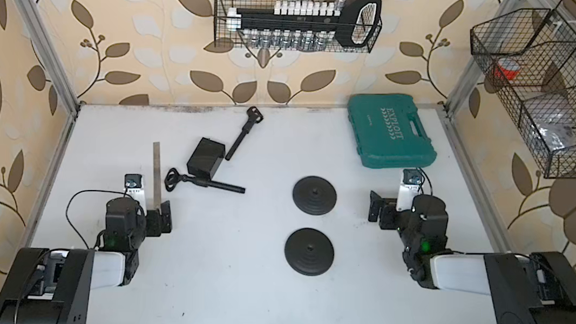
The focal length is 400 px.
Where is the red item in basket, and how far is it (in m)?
(506, 68), 0.895 m
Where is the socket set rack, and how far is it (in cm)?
(354, 21), 85.6 cm
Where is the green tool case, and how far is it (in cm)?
(387, 130), 110.1 cm
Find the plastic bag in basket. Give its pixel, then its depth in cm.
(554, 125), 75.3 cm
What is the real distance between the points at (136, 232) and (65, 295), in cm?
33.6
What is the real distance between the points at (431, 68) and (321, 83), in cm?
31.6
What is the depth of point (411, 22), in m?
1.037
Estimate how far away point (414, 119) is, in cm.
116.1
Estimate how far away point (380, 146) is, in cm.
108.8
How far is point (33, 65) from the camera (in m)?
1.067
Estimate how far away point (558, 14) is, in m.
0.819
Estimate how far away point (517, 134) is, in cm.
75.9
